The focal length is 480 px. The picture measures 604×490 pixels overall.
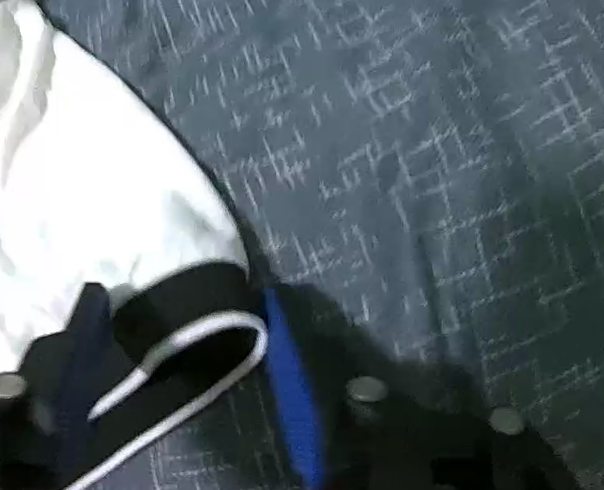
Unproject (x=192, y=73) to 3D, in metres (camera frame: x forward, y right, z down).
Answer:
(0.156, -0.037, -0.060)

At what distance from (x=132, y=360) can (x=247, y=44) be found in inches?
4.23

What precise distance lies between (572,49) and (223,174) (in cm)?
11.4

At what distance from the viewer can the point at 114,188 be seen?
14.6 centimetres

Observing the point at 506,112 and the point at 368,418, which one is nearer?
the point at 368,418

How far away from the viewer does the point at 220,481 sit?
0.124 metres

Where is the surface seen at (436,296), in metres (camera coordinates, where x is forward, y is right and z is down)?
(0.117, 0.034, 0.013)

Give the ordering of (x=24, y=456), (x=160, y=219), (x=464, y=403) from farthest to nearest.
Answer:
1. (x=160, y=219)
2. (x=464, y=403)
3. (x=24, y=456)

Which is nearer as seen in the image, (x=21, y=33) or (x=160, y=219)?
(x=160, y=219)

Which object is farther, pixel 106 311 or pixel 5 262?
pixel 5 262

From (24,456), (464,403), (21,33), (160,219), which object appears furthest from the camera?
(21,33)

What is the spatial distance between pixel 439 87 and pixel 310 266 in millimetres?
61

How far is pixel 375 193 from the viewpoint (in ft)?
0.419

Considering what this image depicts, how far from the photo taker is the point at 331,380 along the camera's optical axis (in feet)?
0.293

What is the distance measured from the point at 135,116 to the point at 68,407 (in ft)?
0.353

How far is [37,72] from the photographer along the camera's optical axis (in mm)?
172

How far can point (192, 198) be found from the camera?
5.43 inches

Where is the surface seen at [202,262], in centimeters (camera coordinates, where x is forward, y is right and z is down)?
(12.4, -2.6, 0.5)

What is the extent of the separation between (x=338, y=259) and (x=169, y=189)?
0.055 m

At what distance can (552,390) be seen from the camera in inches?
4.02

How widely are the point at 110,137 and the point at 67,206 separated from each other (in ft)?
0.095

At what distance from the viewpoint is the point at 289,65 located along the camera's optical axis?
144 millimetres

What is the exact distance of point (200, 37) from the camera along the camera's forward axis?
6.24 inches
